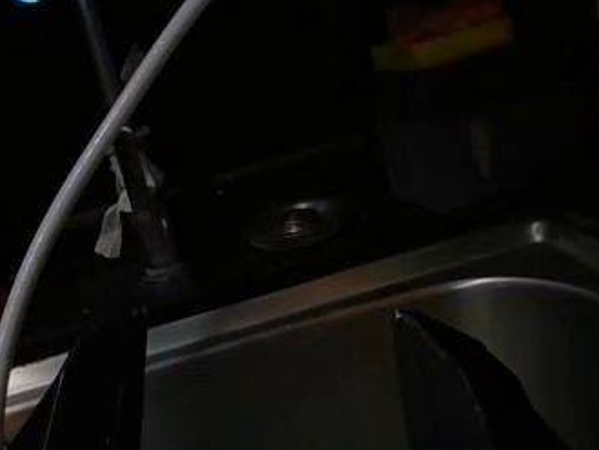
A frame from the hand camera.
Could you tell me how far apart point 187,447 and point 467,24 really are, in centimetres?
32.0 cm.

what is distance of point 242,329 to the camera
[centimetres]
46.6 cm.

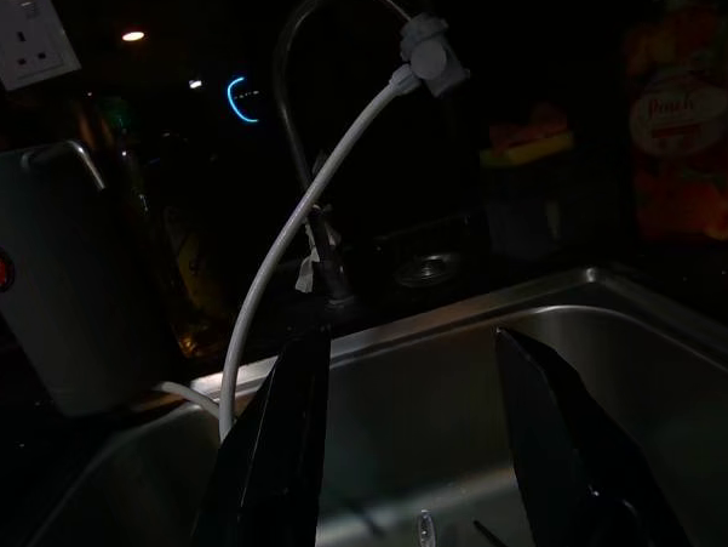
Could you tell me how far apart point 422,472 and point 22,74 really are, in centimetres?
55.3 cm.

what is distance of point 422,472 to the camera
[centimetres]
49.5 cm.

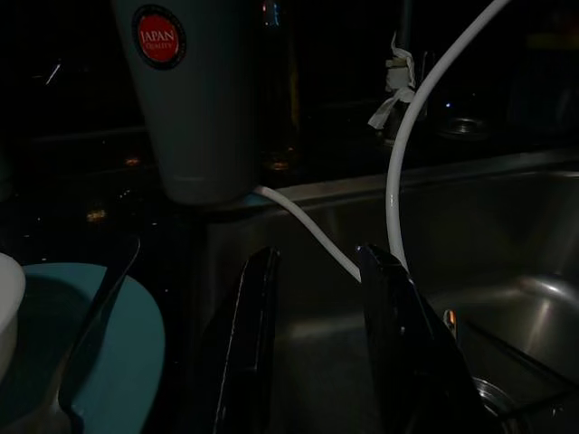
Could you tell me how far apart point 152,141 and point 216,115 really are, in centimetres?
7.1 cm.

what is distance of point 552,19 to the camera
[centimetres]
44.2 cm.

